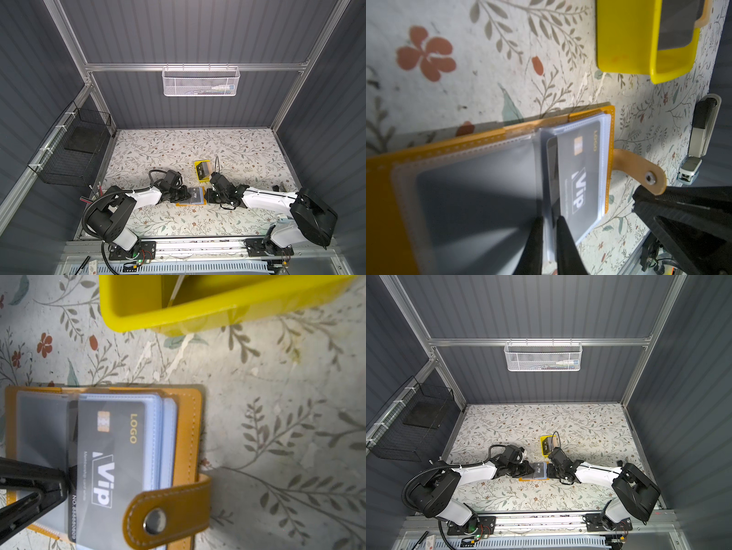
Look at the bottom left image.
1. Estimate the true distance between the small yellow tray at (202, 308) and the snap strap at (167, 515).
6.8 cm.
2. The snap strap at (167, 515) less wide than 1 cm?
No.
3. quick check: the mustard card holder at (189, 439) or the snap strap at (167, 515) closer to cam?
The snap strap.
